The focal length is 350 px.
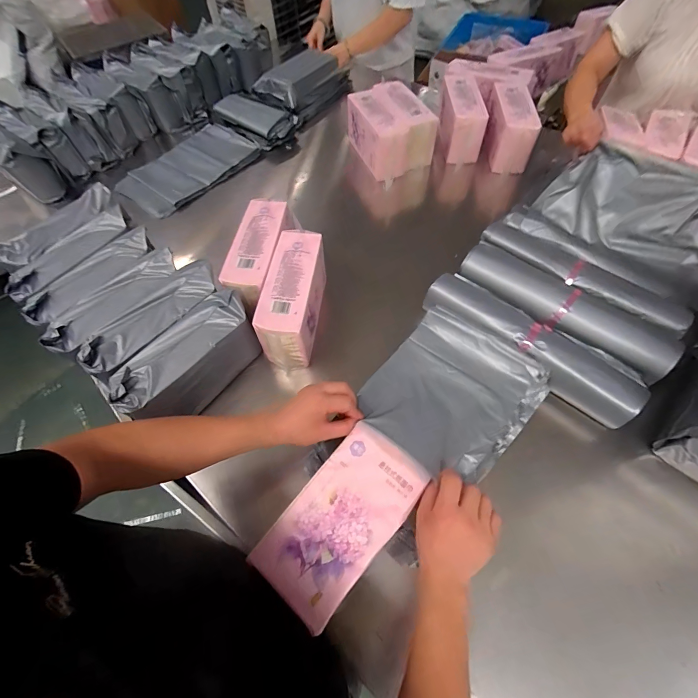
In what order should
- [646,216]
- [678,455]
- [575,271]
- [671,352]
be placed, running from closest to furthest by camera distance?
[678,455]
[671,352]
[575,271]
[646,216]

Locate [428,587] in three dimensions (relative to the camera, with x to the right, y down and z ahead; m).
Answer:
(0.089, 0.268, 0.396)

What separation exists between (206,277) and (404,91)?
0.794 m

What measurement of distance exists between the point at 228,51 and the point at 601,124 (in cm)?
108.7

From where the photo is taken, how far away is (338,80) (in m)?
1.216

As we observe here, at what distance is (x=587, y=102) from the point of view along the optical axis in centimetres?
93.6

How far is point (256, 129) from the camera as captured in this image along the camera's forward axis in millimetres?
1036

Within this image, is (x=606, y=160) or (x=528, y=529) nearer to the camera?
(x=606, y=160)

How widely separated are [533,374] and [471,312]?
0.156 m

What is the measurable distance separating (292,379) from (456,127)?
2.591 feet

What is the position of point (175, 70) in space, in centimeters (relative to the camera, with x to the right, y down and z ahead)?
(-52.0, -83.4, 105.6)

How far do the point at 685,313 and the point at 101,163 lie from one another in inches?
57.78

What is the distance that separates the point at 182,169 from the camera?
42.24 inches

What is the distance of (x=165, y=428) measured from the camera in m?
0.445

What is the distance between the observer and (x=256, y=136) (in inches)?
41.14

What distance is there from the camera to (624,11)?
87.3 cm

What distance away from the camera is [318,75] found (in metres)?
1.140

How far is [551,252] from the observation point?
76.5 centimetres

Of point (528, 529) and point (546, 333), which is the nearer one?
point (546, 333)

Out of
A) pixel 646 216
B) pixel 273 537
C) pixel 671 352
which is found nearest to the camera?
pixel 273 537

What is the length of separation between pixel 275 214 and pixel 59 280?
436mm

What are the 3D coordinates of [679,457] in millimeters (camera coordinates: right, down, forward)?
(512, 168, 546)

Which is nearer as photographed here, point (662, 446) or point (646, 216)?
point (662, 446)
